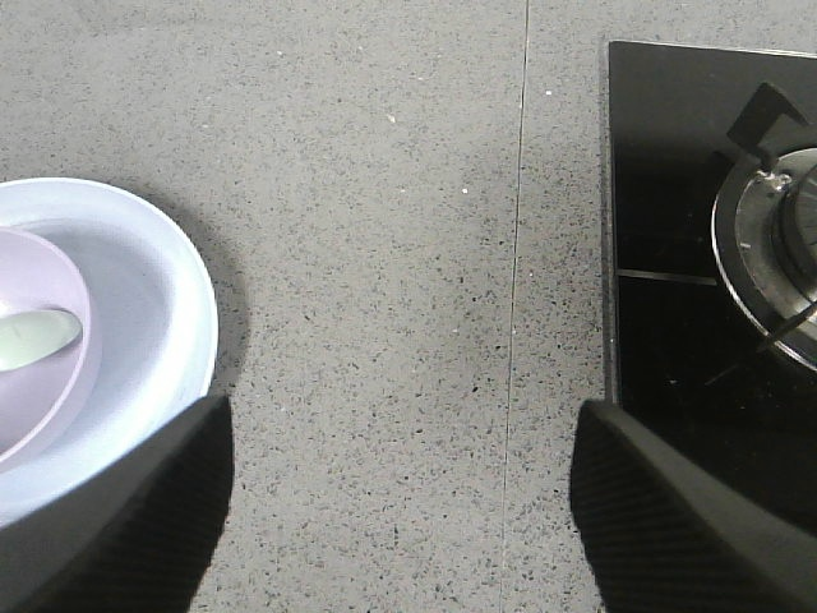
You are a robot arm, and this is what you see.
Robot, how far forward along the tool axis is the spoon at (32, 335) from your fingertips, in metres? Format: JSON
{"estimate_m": 0.207}

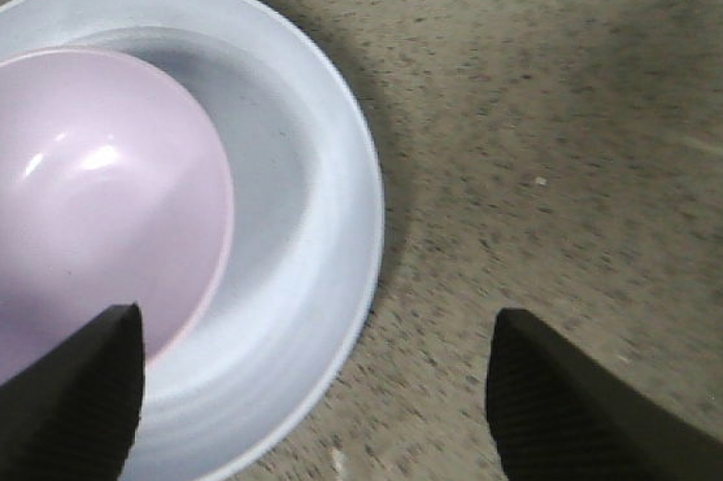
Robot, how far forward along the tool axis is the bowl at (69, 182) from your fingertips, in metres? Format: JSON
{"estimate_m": 0.170}

